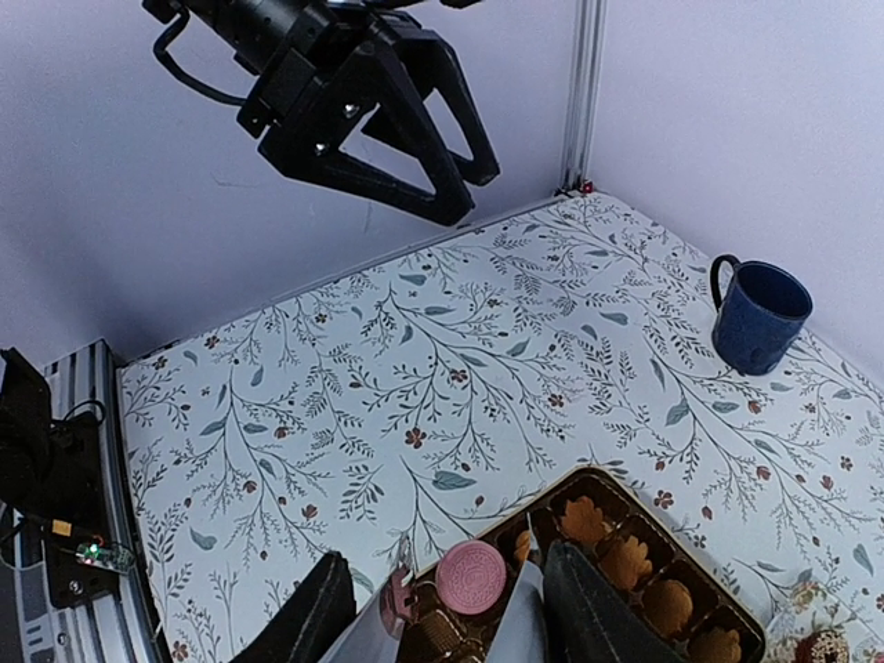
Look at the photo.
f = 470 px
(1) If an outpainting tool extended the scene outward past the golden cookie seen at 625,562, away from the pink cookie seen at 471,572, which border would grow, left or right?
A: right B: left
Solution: A
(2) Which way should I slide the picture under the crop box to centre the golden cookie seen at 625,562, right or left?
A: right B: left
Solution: B
